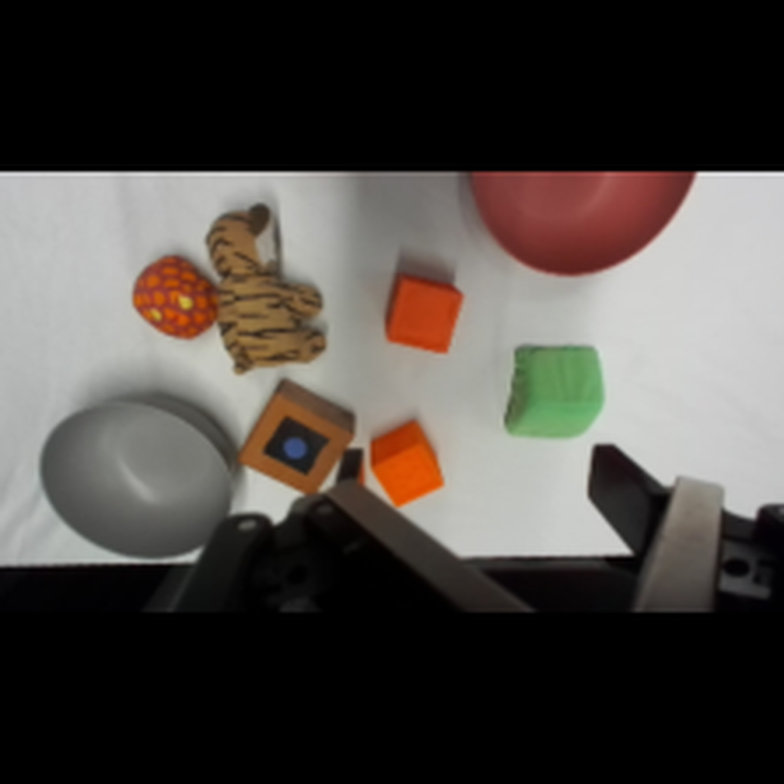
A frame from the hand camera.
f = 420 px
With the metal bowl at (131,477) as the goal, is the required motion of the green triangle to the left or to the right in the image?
left

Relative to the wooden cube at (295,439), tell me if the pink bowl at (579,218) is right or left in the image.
right

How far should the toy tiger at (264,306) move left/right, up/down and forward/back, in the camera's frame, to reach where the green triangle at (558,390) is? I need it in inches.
right by 10.4 inches, then down by 2.7 inches, then forward by 2.4 inches

